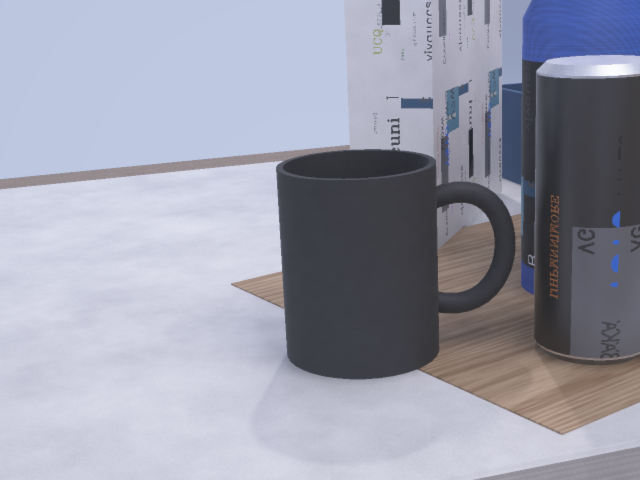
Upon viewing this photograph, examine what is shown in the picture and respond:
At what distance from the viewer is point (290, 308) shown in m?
0.46

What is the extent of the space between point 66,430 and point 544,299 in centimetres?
21.8

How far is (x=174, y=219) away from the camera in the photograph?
0.76m

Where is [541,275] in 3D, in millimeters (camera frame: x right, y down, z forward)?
(101, 16, 454)

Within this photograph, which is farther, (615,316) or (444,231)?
(444,231)

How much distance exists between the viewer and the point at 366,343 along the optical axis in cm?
44.2

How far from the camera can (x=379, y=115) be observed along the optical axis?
62.6 centimetres

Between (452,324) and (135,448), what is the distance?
18.6 cm

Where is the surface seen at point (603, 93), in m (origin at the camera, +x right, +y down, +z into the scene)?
(0.118, -0.061, 0.414)

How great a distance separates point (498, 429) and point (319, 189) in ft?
0.41

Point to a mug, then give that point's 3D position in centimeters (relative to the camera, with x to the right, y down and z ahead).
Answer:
(373,260), at (2.3, 0.9, 43.2)

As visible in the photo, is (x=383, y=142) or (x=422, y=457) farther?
(x=383, y=142)

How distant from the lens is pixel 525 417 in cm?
40.3

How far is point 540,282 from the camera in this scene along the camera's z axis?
45.5cm

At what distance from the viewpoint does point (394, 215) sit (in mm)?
430

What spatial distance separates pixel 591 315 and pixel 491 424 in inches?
3.03

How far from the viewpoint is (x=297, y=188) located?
43.5 centimetres

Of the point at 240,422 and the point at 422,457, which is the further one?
the point at 240,422
